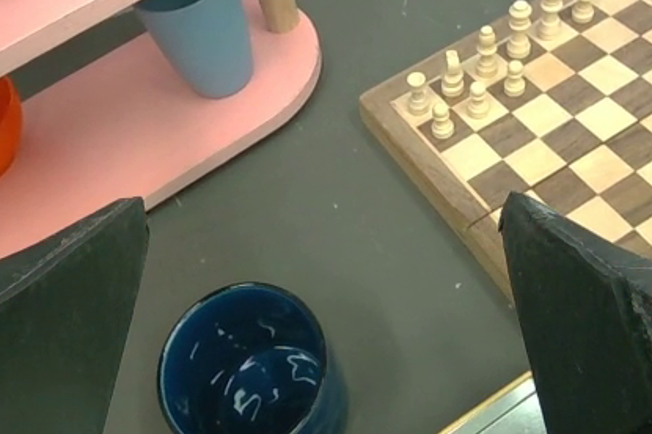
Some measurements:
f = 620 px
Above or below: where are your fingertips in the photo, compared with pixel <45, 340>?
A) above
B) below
A
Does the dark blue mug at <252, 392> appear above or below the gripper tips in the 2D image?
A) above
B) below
B
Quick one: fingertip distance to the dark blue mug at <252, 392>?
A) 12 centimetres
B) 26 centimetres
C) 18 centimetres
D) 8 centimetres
B
